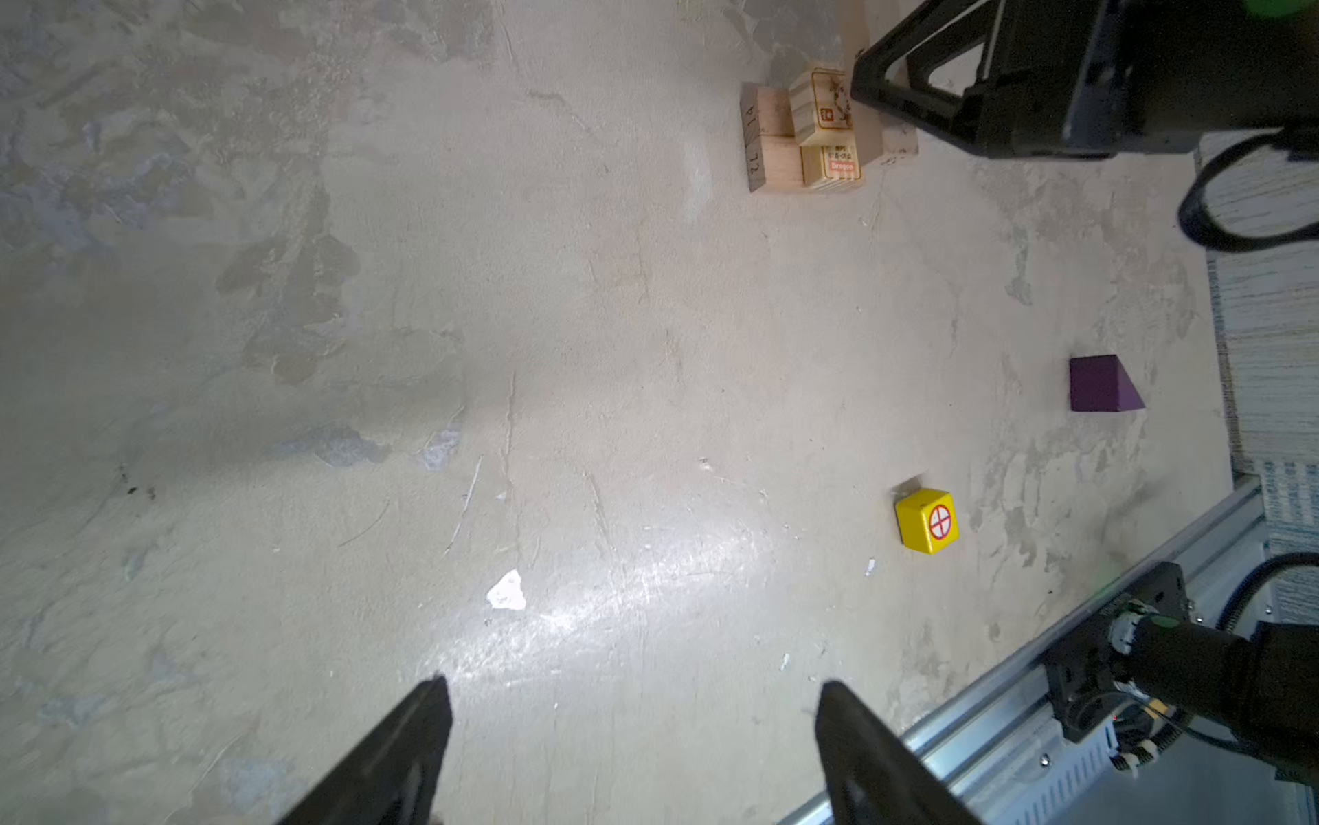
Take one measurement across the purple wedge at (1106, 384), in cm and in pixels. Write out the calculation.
Actual size ~ 4.2 cm
Opposite edges: (1106, 355), (1107, 412)
Size in pixels = sqrt((1107 - 1106)**2 + (412 - 355)**2) = 57 px
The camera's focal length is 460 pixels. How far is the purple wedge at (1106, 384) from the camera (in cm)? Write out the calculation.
Depth = focal length * actual size / size in pixels = 460 * 4.2 / 57 = 33.9 cm
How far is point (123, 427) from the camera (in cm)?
16.7
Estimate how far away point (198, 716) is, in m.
0.173
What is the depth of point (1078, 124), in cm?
13.3
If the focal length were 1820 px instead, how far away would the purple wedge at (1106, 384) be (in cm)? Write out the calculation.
Depth = focal length * actual size / size in pixels = 1820 * 4.2 / 57 = 134.1 cm
